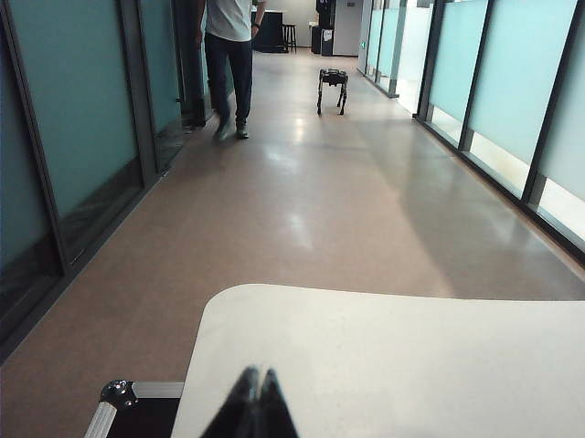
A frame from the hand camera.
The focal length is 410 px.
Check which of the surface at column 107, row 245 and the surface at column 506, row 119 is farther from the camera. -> the surface at column 506, row 119
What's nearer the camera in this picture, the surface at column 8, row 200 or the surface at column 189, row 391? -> the surface at column 189, row 391
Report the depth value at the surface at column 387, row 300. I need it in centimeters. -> 42.3 centimeters
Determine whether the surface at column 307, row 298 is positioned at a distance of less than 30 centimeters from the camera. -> no
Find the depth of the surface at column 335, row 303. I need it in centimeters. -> 41.4 centimeters
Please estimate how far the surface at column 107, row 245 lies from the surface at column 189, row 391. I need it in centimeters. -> 192.0 centimeters
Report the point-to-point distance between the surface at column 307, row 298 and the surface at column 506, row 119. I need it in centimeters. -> 291.2 centimeters
